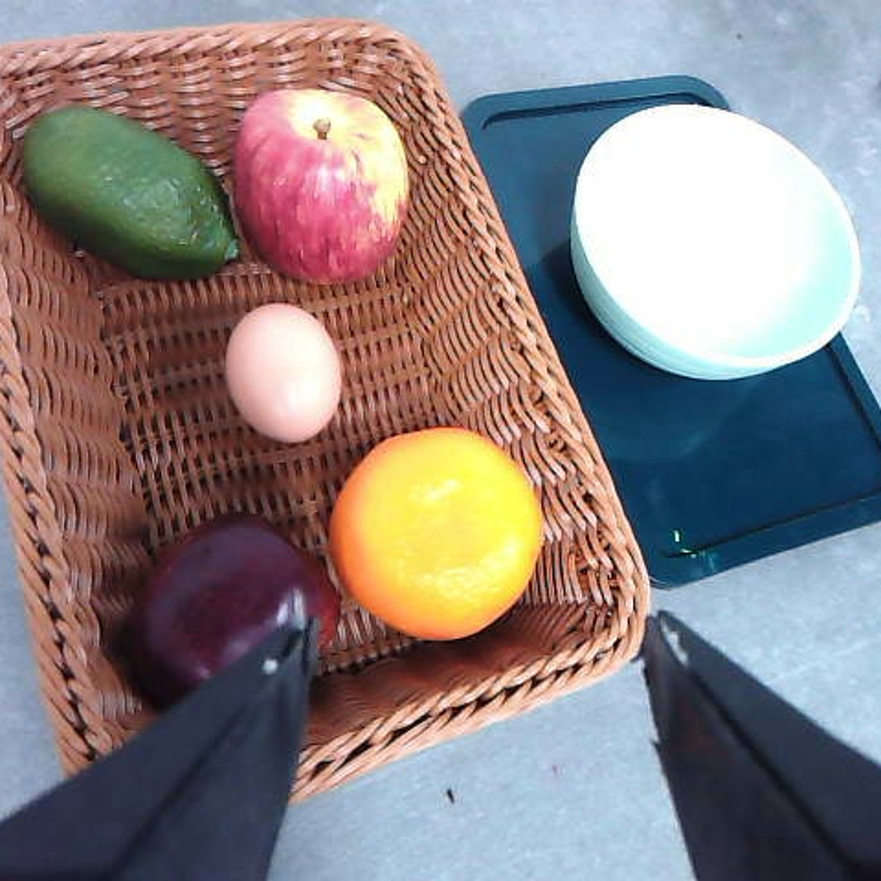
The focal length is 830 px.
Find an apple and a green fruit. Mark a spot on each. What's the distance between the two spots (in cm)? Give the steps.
Apple: pixel (320, 164), depth: about 31.4 cm
Green fruit: pixel (131, 197), depth: about 31.5 cm
Offset across the image: about 7.2 cm
Depth offset = 31.5 - 31.4 = 0.1 cm
Straight-line distance = sqrt(offset across the image^2 + depth offset^2) = sqrt(7.2^2 + 0.1^2) = 7.2 cm
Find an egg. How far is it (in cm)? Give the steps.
Location: (283, 368)
Opposite edges: (283, 303), (283, 441)
Apparent size = 441 - 303 = 138 px
Real size: about 5.6 cm
Depth = focal length * real size / apparent size = 830 * 5.6 / 138 = 33.7 cm
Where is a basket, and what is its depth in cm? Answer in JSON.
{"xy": [127, 448], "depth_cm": 33.1}
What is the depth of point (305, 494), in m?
0.34
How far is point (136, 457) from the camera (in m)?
0.33
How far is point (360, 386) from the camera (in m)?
0.36
